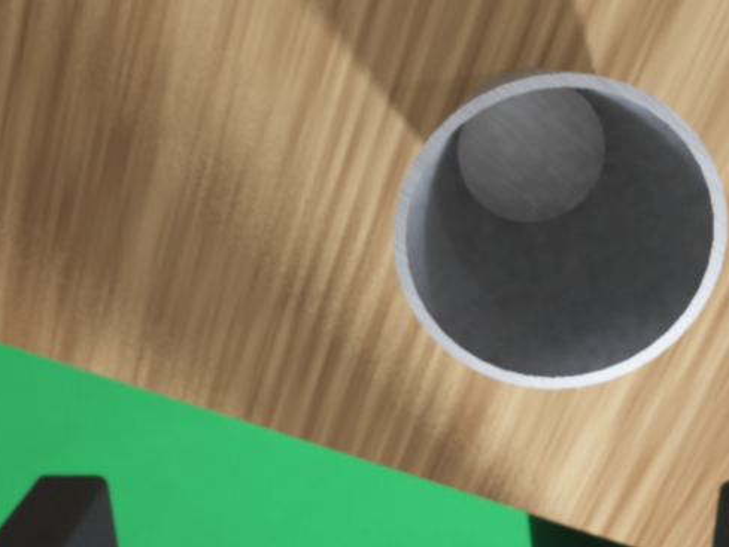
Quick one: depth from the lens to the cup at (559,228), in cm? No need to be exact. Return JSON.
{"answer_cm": 30}
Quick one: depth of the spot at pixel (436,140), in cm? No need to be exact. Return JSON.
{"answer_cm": 20}
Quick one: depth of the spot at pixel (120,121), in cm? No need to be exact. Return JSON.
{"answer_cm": 31}
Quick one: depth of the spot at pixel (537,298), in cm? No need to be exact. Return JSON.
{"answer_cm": 26}
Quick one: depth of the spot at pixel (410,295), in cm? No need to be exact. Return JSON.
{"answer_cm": 22}
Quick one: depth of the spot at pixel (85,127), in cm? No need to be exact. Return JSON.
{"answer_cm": 32}
